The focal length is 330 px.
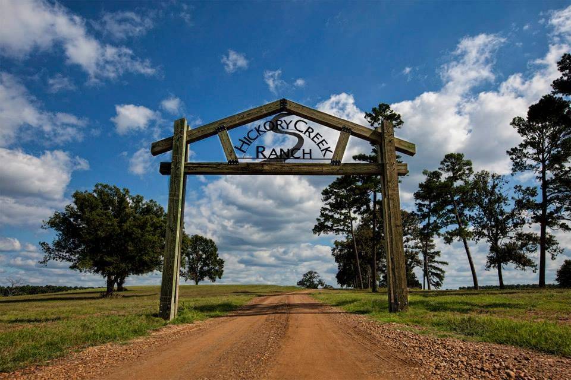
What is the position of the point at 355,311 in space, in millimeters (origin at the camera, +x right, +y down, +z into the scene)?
(2651, 4615, 12477)

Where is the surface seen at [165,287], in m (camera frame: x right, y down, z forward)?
(-3.94, 3.18, 10.75)

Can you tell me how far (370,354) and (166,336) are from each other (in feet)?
15.7

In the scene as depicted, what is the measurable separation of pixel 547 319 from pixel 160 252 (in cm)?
3156

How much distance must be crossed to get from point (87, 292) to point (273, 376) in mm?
51180

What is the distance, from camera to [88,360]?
517 centimetres

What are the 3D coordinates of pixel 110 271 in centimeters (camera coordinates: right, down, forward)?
(-1600, 742, 3005)

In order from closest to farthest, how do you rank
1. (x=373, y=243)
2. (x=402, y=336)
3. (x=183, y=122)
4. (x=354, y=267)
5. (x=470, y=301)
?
(x=402, y=336) → (x=183, y=122) → (x=470, y=301) → (x=373, y=243) → (x=354, y=267)

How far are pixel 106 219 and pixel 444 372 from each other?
32.1 m

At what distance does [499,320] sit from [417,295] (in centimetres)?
1471

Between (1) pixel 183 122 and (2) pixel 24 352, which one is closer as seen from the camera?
(2) pixel 24 352

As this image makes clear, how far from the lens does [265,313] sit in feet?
38.7

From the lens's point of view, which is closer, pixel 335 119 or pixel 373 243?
pixel 335 119

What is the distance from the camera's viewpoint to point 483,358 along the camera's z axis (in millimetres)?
4707

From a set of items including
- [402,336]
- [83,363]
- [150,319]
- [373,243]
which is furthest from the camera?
[373,243]

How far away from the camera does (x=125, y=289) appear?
160 feet

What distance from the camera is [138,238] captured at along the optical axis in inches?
1241

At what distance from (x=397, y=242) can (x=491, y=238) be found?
28.0 meters

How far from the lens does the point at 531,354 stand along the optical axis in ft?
16.4

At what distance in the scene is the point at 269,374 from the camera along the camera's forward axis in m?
4.07

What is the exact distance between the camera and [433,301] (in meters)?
15.0

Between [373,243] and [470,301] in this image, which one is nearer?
[470,301]

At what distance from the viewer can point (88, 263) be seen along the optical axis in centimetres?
2853
